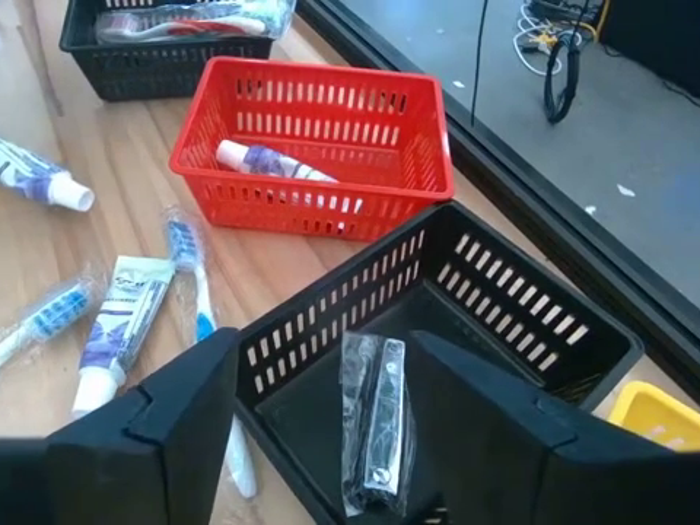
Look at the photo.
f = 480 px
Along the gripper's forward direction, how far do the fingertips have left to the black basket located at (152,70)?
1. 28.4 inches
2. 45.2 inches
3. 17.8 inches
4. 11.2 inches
4.
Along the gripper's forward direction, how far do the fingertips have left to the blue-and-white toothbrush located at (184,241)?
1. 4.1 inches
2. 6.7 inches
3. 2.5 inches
2.
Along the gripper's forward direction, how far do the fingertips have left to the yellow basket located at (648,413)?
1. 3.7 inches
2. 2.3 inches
2.
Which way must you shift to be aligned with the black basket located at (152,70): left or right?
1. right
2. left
2.
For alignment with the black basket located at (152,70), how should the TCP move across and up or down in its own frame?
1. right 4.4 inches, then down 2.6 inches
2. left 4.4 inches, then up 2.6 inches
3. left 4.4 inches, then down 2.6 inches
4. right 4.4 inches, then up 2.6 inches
2.
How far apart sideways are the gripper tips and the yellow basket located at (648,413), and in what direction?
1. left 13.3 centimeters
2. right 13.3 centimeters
2.
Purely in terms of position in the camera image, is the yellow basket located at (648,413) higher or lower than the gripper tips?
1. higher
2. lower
2.
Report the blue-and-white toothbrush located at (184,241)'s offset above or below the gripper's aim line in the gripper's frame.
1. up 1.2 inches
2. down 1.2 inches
2.
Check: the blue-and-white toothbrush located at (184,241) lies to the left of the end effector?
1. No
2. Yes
2.
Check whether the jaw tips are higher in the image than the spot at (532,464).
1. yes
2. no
1.
